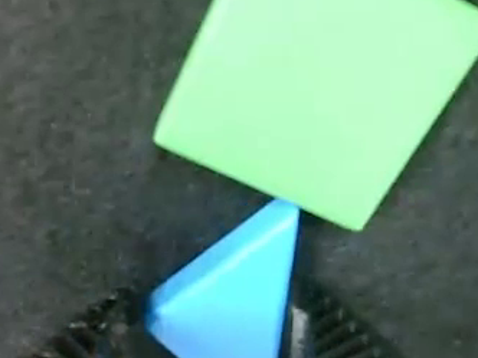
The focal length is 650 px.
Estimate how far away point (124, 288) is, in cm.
12.3
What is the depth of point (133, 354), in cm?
12.7
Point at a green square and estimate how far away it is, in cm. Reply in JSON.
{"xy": [323, 63], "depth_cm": 9.4}
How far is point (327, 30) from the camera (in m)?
0.092
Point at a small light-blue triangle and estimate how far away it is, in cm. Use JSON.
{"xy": [231, 331], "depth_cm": 11.8}
